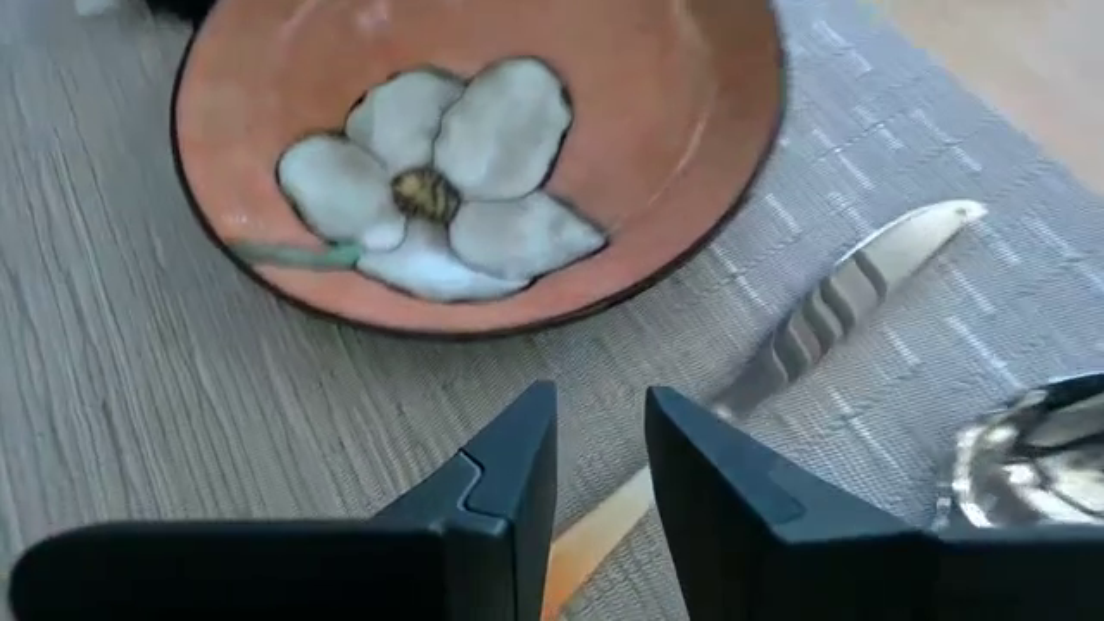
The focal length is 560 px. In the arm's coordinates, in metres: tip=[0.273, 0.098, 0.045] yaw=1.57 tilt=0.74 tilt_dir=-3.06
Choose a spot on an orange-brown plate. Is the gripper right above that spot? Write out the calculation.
Orange-brown plate: pixel (483, 156)
Where the gripper would land: (602, 453)
Error right in the image ≈ -0.040 m
Error up in the image ≈ 0.102 m
Image right, in the arm's axes = (cos(yaw), sin(yaw)) = (cos(1.57), sin(1.57)) = (0.001, 1.000)
Image up, in the arm's axes = (-sin(yaw), cos(yaw)) = (-1.000, 0.001)
Move = error right × image right + error up × image up = -0.040 × (0.001, 1.000) + 0.102 × (-1.000, 0.001) = (-0.102, -0.040) m
Target = tip + move = (0.273, 0.098) + (-0.102, -0.040) = (0.171, 0.058) m
Length of the move = √((-0.102)² + (-0.040)²) = 0.110 m
Lined up (within 0.02 m)? 0.110 ≥ 0.02, so no
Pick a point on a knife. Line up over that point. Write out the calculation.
Knife: pixel (828, 311)
Where the gripper would land: (602, 453)
Error right in the image ≈ 0.075 m
Error up in the image ≈ 0.045 m
Image right, in the arm's axes = (cos(yaw), sin(yaw)) = (cos(1.57), sin(1.57)) = (0.001, 1.000)
Image up, in the arm's axes = (-sin(yaw), cos(yaw)) = (-1.000, 0.001)
Move = error right × image right + error up × image up = 0.075 × (0.001, 1.000) + 0.045 × (-1.000, 0.001) = (-0.045, 0.075) m
Target = tip + move = (0.273, 0.098) + (-0.045, 0.075) = (0.228, 0.173) m
Length of the move = √((-0.045)² + 0.075²) = 0.087 m
Already lined up (within 0.02 m)? 0.087 ≥ 0.02, so no
